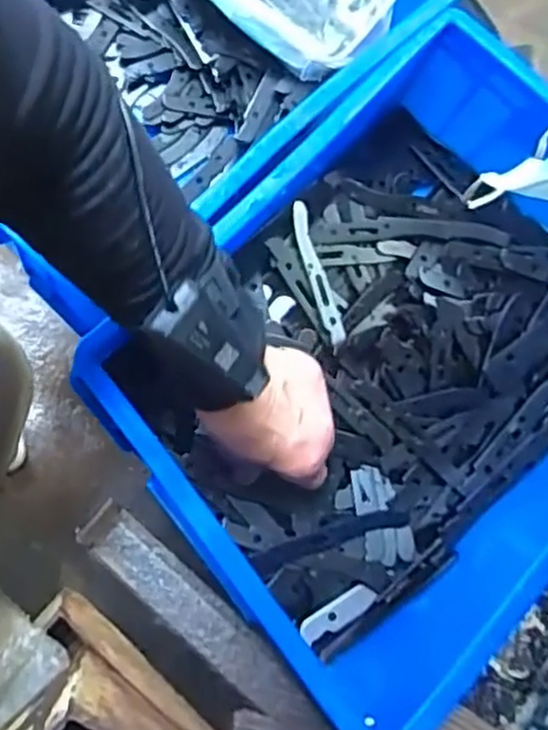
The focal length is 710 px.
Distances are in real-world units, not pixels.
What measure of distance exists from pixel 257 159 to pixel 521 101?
0.223m

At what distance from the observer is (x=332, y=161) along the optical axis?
2.057 feet

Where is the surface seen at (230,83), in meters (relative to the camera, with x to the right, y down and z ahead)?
(-0.039, -0.253, 0.606)

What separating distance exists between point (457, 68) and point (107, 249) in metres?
0.402

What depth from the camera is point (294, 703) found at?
513 mm

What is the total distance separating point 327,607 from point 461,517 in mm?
117

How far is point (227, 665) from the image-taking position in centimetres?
50.4

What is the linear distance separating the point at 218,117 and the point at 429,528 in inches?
14.51

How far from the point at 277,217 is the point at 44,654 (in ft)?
1.193

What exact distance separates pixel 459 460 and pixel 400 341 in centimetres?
9.4

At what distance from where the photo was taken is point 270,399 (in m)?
0.454

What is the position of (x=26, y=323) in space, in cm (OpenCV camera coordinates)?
(-43.4, -7.4, 117.8)

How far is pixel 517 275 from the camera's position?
0.622m

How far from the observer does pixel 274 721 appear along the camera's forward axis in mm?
509

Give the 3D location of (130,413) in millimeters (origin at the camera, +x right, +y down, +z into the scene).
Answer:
(-90, 28, 435)

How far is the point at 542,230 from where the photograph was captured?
63.2 cm

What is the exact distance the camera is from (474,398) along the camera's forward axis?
0.586 metres

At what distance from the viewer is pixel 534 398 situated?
589 millimetres
